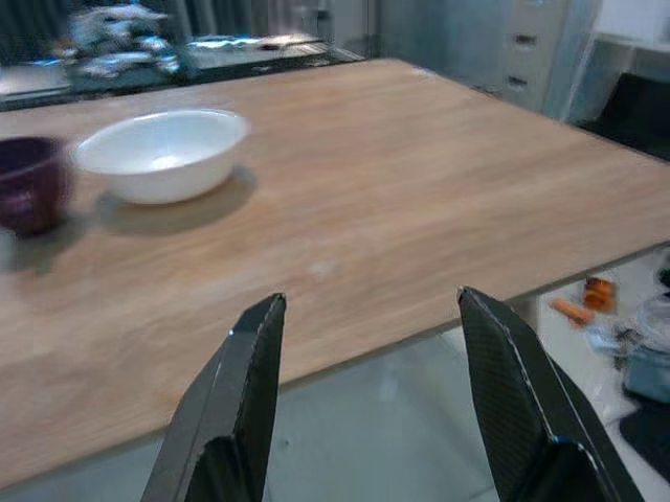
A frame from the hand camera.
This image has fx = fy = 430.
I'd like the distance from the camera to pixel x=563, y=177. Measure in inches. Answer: approx. 16 inches
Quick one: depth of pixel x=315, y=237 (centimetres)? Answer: approx. 33 centimetres
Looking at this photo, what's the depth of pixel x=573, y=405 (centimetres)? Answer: approx. 7 centimetres
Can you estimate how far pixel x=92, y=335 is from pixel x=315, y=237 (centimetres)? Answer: approx. 16 centimetres
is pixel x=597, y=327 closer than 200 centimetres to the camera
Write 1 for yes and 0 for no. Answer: 1
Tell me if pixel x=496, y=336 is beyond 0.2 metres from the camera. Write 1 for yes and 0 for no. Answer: 0
